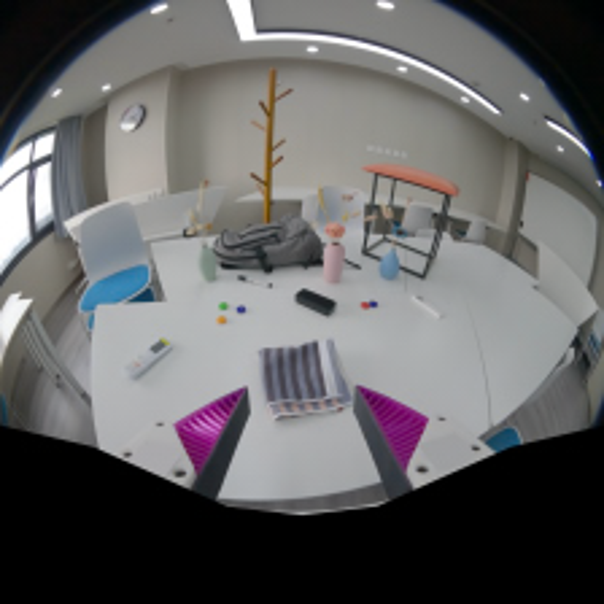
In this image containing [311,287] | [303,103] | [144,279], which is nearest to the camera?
[311,287]

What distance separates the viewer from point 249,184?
8.335ft

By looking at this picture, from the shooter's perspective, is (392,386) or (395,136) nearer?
(392,386)

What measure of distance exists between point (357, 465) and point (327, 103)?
311.4 cm

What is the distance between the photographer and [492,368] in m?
0.550

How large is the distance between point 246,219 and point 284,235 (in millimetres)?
2096

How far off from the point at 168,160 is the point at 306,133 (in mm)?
1605

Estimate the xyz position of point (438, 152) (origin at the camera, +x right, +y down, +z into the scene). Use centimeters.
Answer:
(189.7, -207.8, 236.9)

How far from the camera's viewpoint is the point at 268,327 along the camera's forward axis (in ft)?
2.240

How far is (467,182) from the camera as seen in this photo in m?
2.608

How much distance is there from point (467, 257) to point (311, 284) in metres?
1.221

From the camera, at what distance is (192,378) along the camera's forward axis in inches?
20.04

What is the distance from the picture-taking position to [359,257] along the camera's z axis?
3.688ft

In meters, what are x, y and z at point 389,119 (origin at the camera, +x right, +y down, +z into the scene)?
(1.098, -2.279, 2.139)

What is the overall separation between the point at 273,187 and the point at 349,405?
2.694 m

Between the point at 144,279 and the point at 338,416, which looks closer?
the point at 338,416

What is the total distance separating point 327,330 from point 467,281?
2.922ft

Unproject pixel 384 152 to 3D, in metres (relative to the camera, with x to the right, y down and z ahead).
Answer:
(1.038, -1.886, 2.424)

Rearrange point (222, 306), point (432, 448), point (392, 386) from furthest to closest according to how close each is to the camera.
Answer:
point (222, 306) > point (392, 386) > point (432, 448)

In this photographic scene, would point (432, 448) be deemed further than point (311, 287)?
No

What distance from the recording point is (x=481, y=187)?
264.3cm

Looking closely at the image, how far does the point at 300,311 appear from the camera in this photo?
2.471ft

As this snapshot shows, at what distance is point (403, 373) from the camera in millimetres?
558
